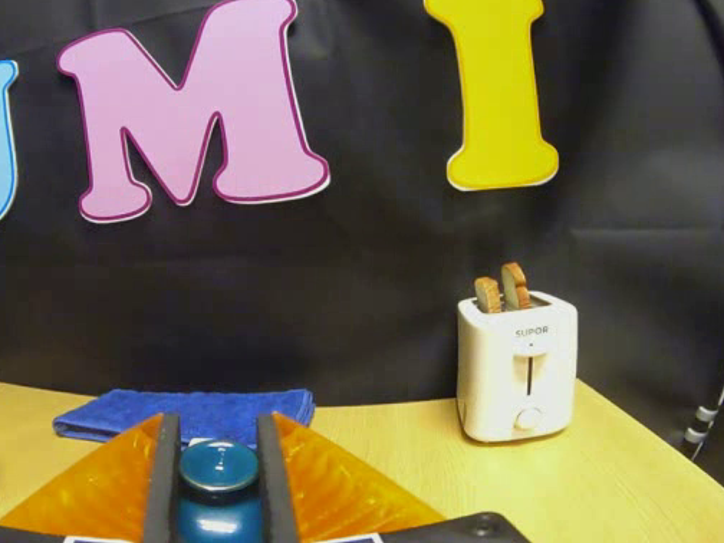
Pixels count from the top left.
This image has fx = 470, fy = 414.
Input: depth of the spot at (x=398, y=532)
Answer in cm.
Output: Approximately 7.8cm.
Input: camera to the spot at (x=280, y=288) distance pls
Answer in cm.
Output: The depth is 64.7cm.
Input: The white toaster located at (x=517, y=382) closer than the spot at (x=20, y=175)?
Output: Yes.
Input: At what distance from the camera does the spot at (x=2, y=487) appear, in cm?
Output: 36.8cm.
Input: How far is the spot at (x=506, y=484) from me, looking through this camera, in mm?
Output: About 393mm from the camera.
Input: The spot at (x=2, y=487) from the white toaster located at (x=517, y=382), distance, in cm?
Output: Close to 59.4cm.
